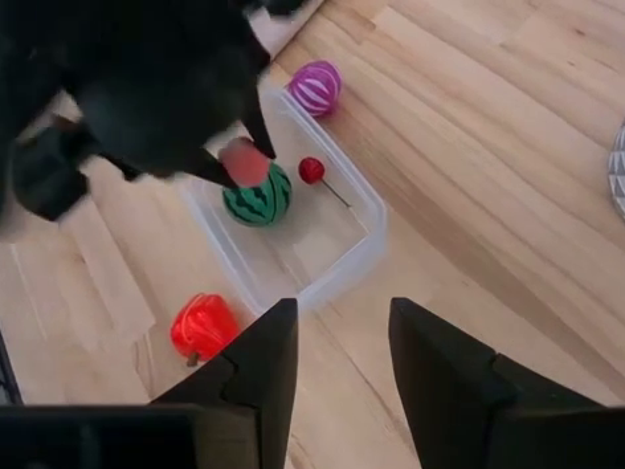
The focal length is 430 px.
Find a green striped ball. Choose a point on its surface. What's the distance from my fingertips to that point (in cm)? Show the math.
Where the fingertips would meet: at (352, 316), depth ≈ 10.9 cm
Green striped ball: at (257, 204), depth ≈ 36.4 cm
Ahead = object depth − fingertip depth = 36.4 − 10.9 = 25.5 cm
Right of the fingertips ≈ -5.5 cm
Down from the fingertips ≈ -5.1 cm
Total distance = √(ahead² + right² + down²) = √(25.5² + (-5.5)² + (-5.1)²) = 26.6 cm
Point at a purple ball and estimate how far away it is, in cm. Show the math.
Position in the image: (314, 86)
Edges: (300, 68), (336, 104)
Apparent size = √((336 − 300)² + (104 − 68)²) = 51 px
Physical size ≈ 4.6 cm
Depth = focal length × physical size / apparent size = 430 × 4.6 / 51 = 38.8 cm
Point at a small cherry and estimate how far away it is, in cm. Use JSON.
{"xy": [310, 167], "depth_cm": 39.9}
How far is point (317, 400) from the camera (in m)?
0.351
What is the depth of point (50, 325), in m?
0.487
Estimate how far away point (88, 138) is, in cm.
20.1
